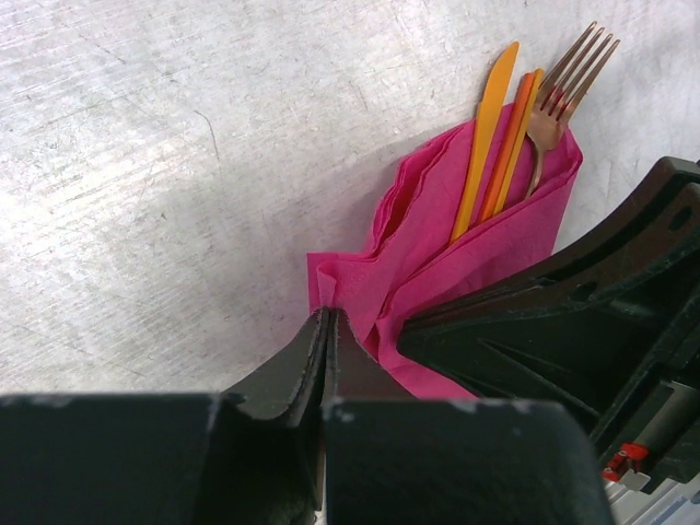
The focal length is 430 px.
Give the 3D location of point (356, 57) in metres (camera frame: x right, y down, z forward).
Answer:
(0.004, -0.092, 0.187)

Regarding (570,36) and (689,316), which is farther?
(570,36)

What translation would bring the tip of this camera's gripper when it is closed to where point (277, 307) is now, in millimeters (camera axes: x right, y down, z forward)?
(-26, 1, 42)

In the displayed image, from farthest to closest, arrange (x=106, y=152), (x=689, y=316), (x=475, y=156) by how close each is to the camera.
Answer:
(x=475, y=156) > (x=106, y=152) > (x=689, y=316)

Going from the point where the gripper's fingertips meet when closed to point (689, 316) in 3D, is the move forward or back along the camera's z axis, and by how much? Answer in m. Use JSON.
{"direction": "back", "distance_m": 0.032}

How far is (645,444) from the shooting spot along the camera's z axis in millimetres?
137

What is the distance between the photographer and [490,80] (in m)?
0.209

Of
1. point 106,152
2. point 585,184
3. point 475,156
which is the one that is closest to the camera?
point 106,152

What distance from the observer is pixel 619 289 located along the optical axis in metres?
0.126

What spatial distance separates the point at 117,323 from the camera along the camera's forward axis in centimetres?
17.0

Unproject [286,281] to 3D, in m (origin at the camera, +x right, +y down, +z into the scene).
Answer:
(-0.027, 0.006, 0.191)

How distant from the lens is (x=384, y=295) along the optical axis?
0.171 m

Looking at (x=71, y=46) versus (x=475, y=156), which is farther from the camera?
(x=475, y=156)

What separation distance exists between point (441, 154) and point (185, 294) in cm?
12.9

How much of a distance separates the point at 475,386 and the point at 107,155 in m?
0.170

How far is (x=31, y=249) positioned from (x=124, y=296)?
3.6cm

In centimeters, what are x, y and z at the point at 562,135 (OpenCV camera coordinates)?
(11.6, -7.1, 23.0)

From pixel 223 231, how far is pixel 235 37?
0.077m

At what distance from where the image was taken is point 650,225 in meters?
0.129

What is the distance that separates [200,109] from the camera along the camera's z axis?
16.9 centimetres

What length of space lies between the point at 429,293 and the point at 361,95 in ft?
0.313

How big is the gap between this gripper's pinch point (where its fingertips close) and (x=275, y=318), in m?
0.051

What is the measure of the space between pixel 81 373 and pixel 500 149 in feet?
0.704

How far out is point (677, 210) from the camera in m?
0.120

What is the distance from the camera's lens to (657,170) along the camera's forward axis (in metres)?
0.145

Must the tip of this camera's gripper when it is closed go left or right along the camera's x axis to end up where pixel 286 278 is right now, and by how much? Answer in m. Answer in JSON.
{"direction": "left", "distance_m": 0.022}
